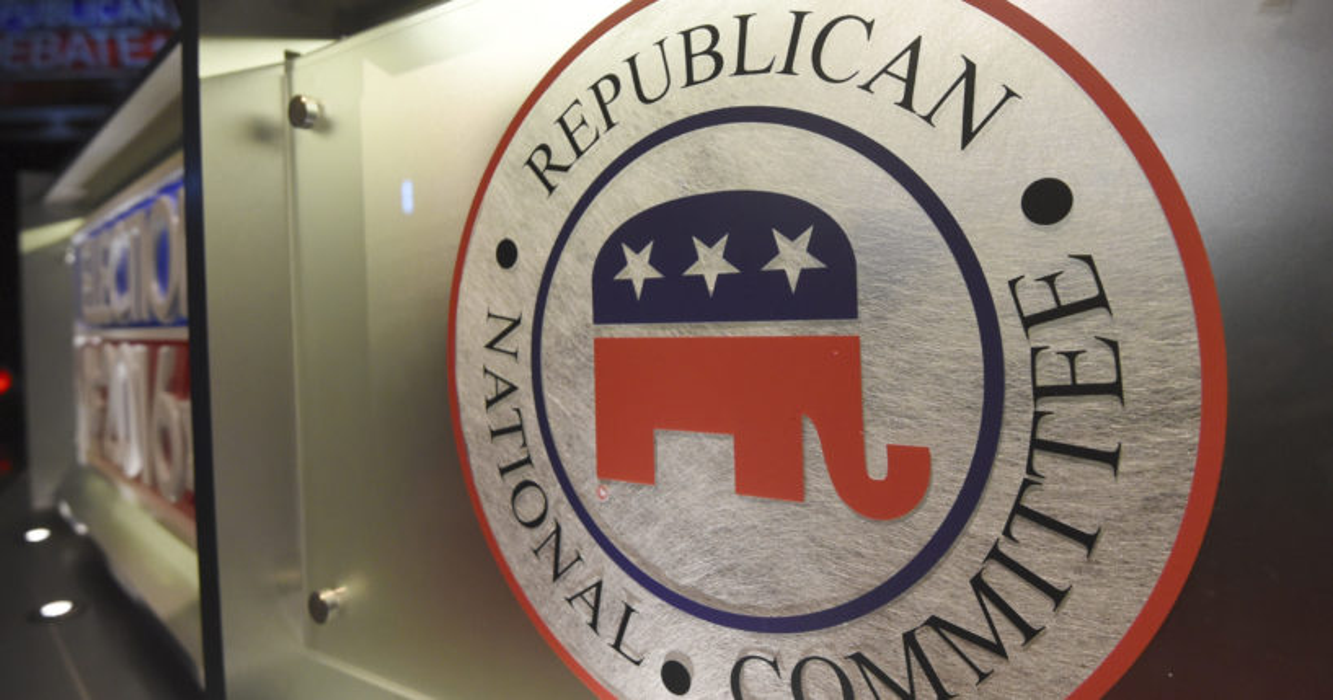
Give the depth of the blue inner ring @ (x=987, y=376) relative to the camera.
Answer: It's about 54.8 centimeters away.
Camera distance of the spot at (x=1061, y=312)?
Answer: Maybe 52.2 centimeters.
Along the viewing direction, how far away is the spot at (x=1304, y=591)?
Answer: Looks like 47.8 centimeters.
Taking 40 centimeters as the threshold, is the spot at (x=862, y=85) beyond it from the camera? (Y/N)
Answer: Y.
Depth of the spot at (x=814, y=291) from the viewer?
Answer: Roughly 61.0 centimeters from the viewpoint.
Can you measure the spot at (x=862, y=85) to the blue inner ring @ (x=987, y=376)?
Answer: It comes to 21.6 centimeters.
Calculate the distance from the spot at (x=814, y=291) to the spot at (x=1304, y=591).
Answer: ~33.8 centimeters
